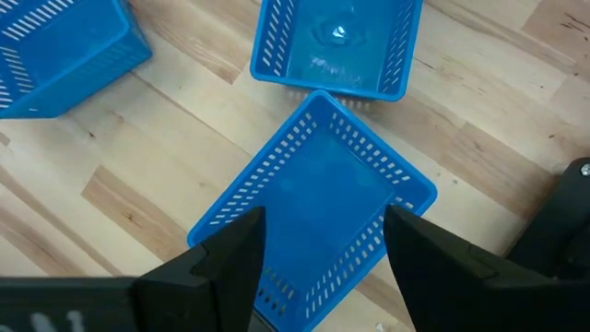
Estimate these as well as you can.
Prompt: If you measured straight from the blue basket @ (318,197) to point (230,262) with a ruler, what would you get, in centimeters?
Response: 20.6 centimeters

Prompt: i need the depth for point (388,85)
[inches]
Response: 9.4 inches

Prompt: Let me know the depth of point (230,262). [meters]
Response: 0.068 meters

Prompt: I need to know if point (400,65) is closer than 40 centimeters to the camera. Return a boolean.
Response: True

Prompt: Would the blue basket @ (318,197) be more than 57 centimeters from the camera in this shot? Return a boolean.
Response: False

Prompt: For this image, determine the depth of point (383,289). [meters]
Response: 0.261 meters

